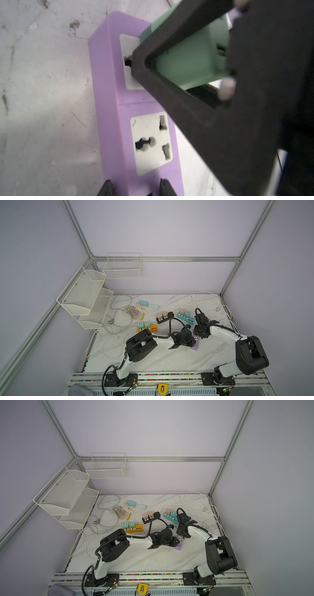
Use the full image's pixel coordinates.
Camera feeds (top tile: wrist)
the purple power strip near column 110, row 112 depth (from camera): 90 mm
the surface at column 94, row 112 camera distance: 102 mm
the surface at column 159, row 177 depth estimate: 97 mm
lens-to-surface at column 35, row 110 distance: 78 mm
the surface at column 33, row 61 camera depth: 81 mm
